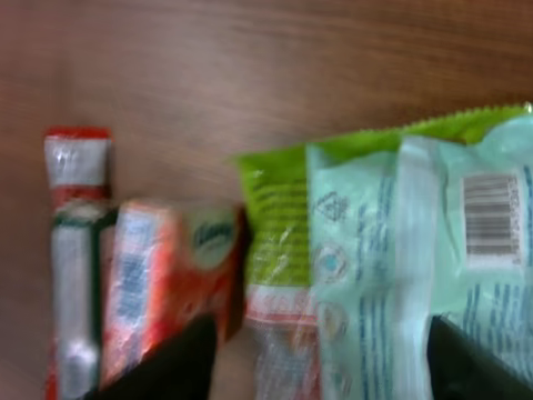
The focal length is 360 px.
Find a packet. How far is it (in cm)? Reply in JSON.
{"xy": [177, 239], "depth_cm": 13.2}
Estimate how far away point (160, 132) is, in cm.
19.2
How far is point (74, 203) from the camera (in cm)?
17.4
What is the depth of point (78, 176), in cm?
19.8
